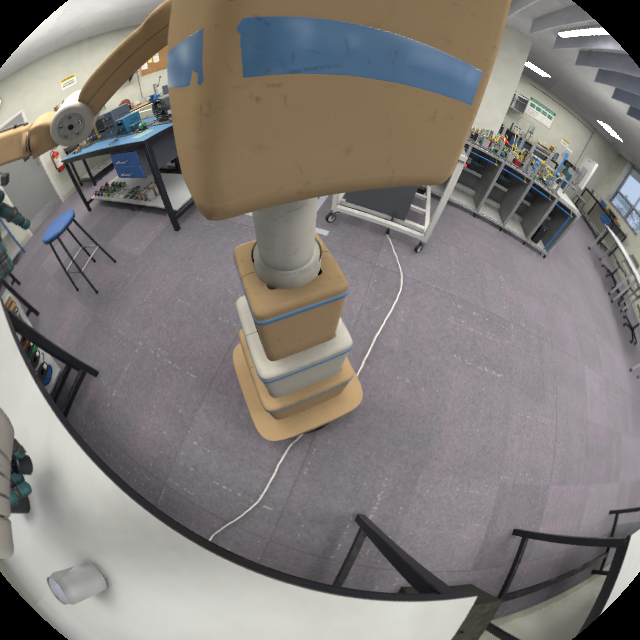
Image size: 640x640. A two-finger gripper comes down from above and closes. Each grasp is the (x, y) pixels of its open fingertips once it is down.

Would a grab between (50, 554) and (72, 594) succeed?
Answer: No

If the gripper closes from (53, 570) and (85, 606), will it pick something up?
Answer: Yes

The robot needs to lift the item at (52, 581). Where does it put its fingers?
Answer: [[54, 565], [82, 607]]

